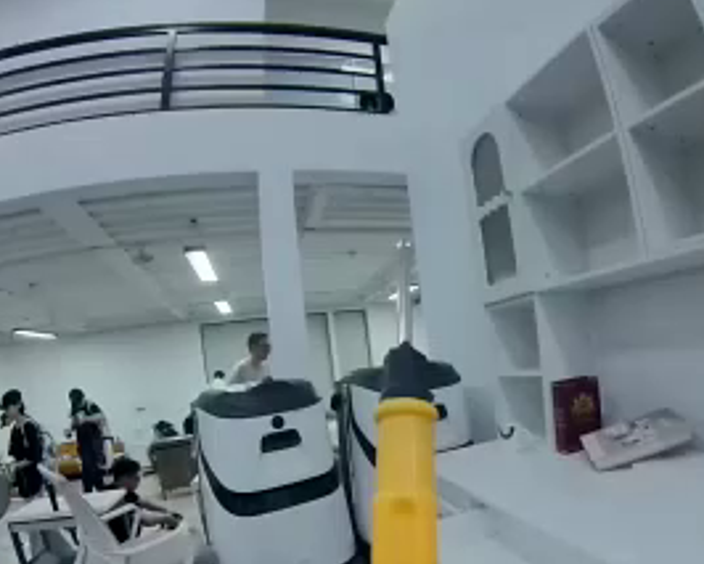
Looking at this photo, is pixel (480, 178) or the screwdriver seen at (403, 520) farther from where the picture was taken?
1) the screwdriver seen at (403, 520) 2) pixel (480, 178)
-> 2) pixel (480, 178)
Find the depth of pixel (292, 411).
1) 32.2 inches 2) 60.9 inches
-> 2) 60.9 inches
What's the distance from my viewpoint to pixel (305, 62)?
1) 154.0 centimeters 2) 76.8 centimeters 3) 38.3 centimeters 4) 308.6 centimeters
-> 4) 308.6 centimeters
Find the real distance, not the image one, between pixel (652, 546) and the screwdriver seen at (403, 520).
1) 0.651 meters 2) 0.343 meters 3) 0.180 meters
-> 1) 0.651 meters
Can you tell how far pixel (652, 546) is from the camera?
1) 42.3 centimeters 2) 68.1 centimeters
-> 1) 42.3 centimeters
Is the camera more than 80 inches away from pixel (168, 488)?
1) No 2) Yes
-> 2) Yes
